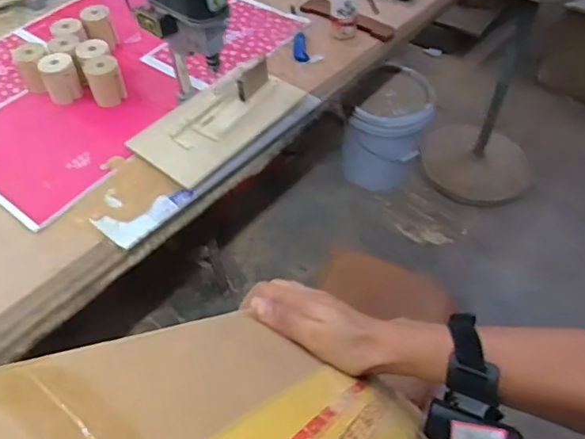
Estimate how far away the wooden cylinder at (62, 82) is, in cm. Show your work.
Opposite edges: (51, 53), (70, 104)
True size ≈ 13.6 cm
Size in pixels = √((70 - 51)² + (104 - 53)²) = 54 px
Focal length ≈ 510 px
Distance from the camera = focal length × true size / size in pixels = 510 × 13.6 / 54 = 128.4 cm
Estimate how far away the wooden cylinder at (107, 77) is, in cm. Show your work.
Opposite edges: (96, 56), (113, 107)
True size ≈ 13.2 cm
Size in pixels = √((113 - 96)² + (107 - 56)²) = 54 px
Distance from the camera = focal length × true size / size in pixels = 510 × 13.2 / 54 = 124.7 cm
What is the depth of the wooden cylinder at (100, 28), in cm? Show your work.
Opposite edges: (100, 4), (112, 51)
True size ≈ 13.2 cm
Size in pixels = √((112 - 100)² + (51 - 4)²) = 49 px
Distance from the camera = focal length × true size / size in pixels = 510 × 13.2 / 49 = 137.4 cm
